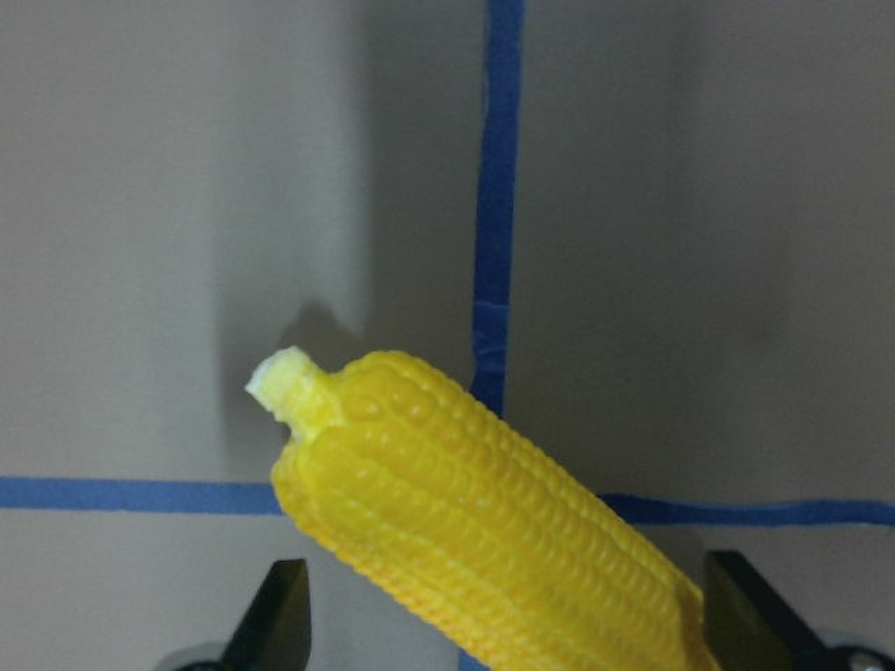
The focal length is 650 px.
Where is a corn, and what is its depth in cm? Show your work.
Position in the image: (399, 471)
Endpoints: (416, 612), (539, 449)
Size in pixels = √((539 - 416)² + (612 - 449)²) = 204 px
Physical size ≈ 4.8 cm
Depth = focal length × physical size / size in pixels = 650 × 4.8 / 204 = 15.3 cm
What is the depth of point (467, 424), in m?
0.150
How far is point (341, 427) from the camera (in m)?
0.143
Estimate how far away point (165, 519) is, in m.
0.193
